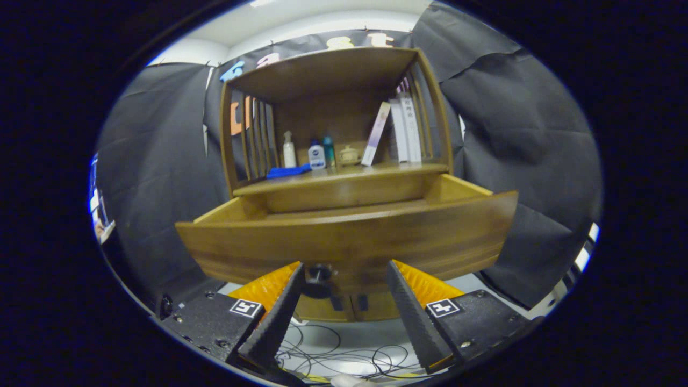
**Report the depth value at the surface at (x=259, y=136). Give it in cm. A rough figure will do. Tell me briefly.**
The surface at (x=259, y=136) lies at roughly 54 centimeters from the camera.

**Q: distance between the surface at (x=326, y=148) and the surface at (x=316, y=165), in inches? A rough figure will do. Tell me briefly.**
The Euclidean distance from the surface at (x=326, y=148) to the surface at (x=316, y=165) measures 3 inches.

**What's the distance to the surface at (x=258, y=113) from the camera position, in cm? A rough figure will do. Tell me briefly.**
In this image, the depth of the surface at (x=258, y=113) is roughly 52 centimeters.

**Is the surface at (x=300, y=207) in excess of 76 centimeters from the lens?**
no

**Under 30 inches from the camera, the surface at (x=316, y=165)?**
yes

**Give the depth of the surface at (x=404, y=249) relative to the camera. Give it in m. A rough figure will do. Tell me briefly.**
Seen from the camera, the surface at (x=404, y=249) lies at a depth of 0.16 meters.

